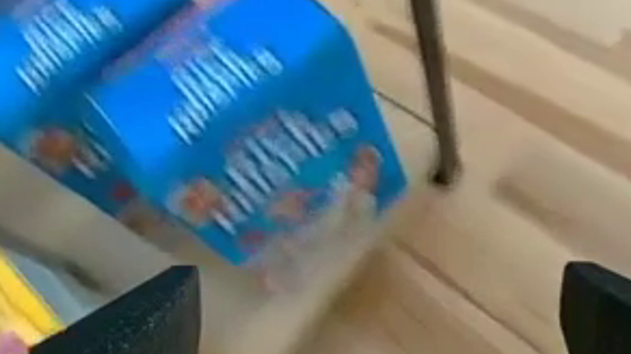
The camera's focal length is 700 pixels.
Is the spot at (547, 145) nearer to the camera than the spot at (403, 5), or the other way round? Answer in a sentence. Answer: Comparing how far the spot at (403, 5) and the spot at (547, 145) are from the camera, the nearer is the spot at (547, 145).
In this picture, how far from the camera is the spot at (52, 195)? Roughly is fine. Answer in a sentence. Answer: From where the picture was taken, the spot at (52, 195) is about 34 cm away.
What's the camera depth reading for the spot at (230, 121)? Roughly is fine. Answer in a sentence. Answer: In camera coordinates, the spot at (230, 121) has a depth of 19 cm.
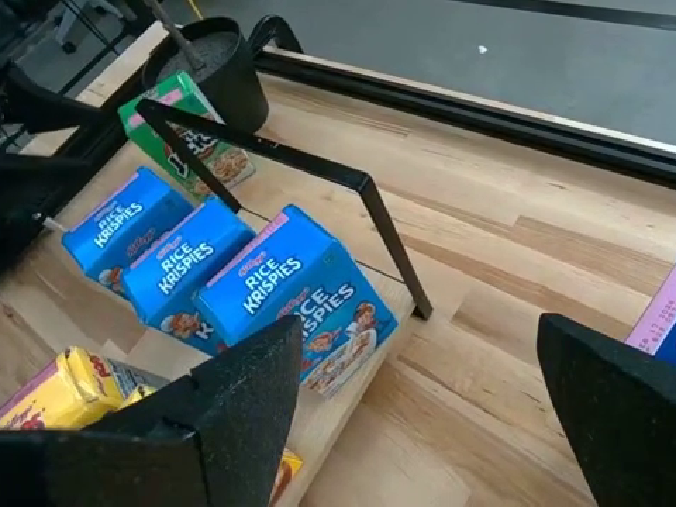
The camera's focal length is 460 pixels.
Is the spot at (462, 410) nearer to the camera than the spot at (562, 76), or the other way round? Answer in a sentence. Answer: Comparing how far the spot at (562, 76) and the spot at (462, 410) are from the camera, the nearer is the spot at (462, 410).
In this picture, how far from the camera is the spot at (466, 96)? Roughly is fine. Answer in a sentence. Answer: From where the picture was taken, the spot at (466, 96) is about 46 cm away.
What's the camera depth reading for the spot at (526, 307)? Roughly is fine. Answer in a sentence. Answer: In camera coordinates, the spot at (526, 307) has a depth of 34 cm.
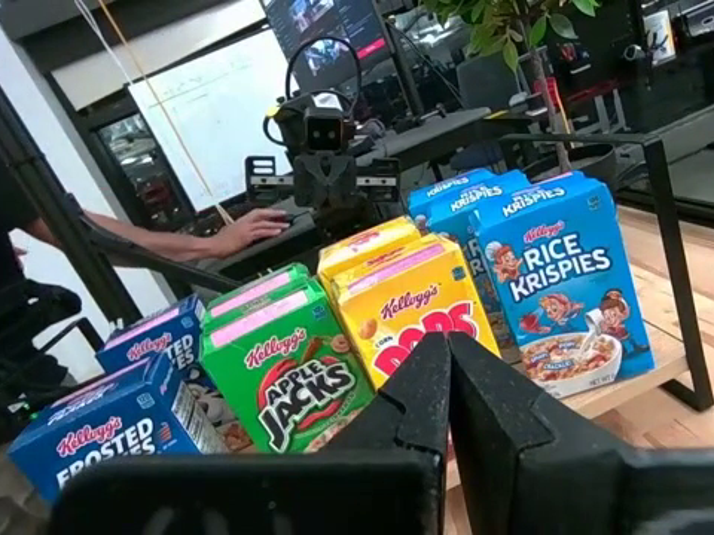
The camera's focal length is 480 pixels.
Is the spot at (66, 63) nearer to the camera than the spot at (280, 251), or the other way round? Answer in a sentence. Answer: Comparing how far the spot at (280, 251) and the spot at (66, 63) are from the camera, the nearer is the spot at (280, 251).
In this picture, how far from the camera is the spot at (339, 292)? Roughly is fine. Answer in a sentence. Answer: From where the picture was taken, the spot at (339, 292) is about 26 cm away.
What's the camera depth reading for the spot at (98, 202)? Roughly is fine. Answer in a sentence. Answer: In camera coordinates, the spot at (98, 202) has a depth of 363 cm.
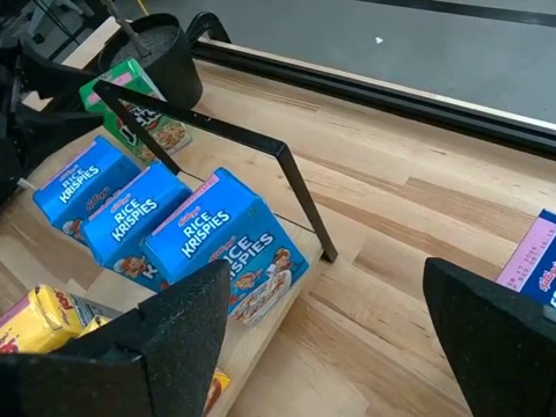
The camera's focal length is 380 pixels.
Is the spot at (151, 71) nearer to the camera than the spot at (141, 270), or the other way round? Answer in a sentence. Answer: Comparing how far the spot at (141, 270) and the spot at (151, 71) are from the camera, the nearer is the spot at (141, 270).
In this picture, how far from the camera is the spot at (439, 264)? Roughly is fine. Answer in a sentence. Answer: From where the picture was taken, the spot at (439, 264) is about 10 cm away.
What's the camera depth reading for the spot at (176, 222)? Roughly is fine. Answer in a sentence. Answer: In camera coordinates, the spot at (176, 222) has a depth of 23 cm.
